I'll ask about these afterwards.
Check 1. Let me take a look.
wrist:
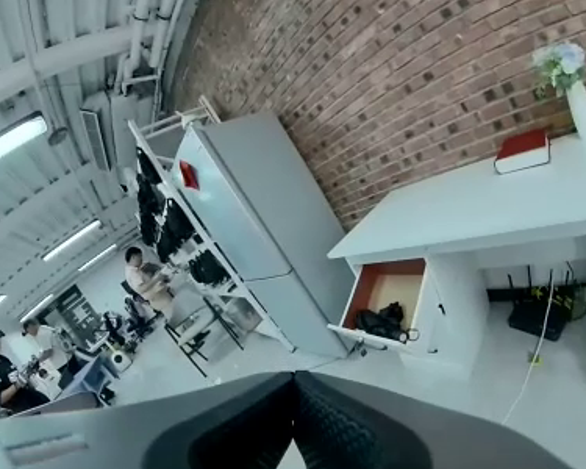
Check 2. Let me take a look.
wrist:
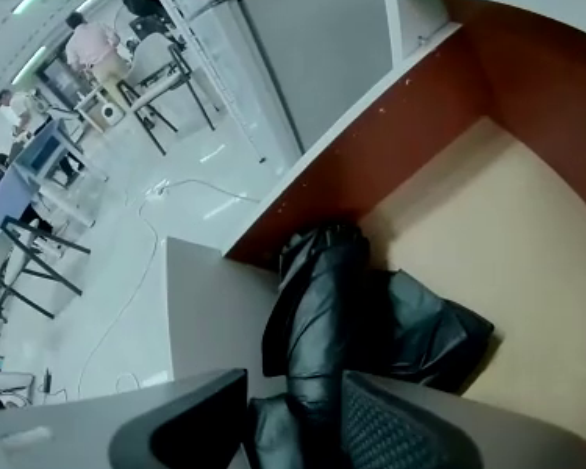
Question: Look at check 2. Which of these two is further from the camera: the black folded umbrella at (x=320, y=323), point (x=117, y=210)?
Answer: point (x=117, y=210)

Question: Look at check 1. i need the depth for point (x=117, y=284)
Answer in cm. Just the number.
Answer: 440

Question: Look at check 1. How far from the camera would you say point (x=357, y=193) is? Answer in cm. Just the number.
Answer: 136

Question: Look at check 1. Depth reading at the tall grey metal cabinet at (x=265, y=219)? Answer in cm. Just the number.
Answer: 114

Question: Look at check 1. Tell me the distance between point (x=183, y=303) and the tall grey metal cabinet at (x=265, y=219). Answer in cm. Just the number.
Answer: 175

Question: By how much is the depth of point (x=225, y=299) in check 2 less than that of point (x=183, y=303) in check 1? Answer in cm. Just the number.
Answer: 212

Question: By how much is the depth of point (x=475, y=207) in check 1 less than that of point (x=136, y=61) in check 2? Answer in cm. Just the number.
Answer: 84

